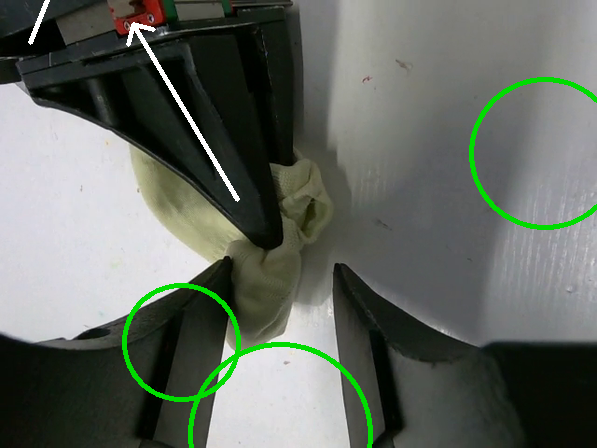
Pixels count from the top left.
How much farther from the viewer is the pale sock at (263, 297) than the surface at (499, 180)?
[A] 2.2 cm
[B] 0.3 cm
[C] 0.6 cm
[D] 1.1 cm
A
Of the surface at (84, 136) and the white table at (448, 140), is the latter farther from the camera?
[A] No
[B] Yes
A
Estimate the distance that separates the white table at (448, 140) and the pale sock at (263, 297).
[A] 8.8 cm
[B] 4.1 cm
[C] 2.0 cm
A
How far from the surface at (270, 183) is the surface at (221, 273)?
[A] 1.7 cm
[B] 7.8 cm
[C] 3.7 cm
C
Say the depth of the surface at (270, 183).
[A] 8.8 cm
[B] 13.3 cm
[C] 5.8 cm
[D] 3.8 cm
B
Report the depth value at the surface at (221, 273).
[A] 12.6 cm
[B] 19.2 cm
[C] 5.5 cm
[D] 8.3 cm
A
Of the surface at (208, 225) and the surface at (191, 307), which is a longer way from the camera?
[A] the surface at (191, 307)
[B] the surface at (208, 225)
B
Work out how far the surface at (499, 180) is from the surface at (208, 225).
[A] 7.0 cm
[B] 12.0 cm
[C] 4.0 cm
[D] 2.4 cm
B
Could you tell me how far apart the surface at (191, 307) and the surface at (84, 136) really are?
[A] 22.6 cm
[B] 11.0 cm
A
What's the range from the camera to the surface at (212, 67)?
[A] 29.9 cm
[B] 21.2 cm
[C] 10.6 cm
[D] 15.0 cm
C
